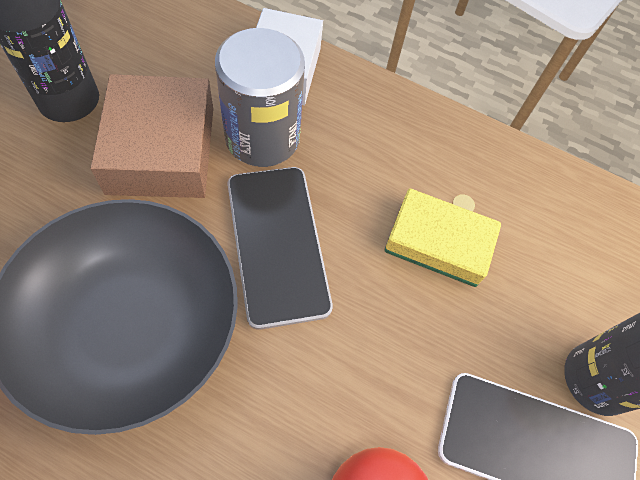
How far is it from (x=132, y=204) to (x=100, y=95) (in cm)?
16.2

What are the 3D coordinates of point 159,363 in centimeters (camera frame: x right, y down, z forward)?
(-12.9, 9.9, 44.8)

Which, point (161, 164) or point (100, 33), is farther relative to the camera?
point (100, 33)

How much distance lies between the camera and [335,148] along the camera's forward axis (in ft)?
1.825

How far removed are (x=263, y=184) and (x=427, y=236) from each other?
159mm

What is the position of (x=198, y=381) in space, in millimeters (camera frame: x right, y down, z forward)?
(-91, 105, 416)

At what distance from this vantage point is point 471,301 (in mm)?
496

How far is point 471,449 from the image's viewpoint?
17.05 inches

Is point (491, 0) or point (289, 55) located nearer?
point (289, 55)

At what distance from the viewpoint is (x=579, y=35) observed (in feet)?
3.686

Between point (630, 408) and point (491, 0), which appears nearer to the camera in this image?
point (630, 408)

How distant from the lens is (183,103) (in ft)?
1.673

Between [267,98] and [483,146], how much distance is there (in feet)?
0.800

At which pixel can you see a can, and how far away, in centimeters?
(260, 95), 44.4 centimeters

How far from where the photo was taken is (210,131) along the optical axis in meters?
0.547

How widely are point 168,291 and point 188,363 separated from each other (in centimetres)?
6.8

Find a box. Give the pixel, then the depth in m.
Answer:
(154, 137), 0.492 m

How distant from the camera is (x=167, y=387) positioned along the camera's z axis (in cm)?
43.0

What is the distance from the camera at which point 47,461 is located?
0.415 metres
